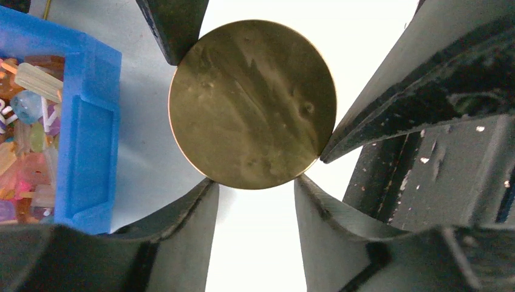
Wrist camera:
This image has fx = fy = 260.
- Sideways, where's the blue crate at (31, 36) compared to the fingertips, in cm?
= left: 12.1
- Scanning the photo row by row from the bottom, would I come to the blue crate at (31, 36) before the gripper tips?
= no
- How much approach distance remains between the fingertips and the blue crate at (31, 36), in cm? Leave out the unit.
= 5.4
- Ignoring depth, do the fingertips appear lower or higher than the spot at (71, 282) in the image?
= higher
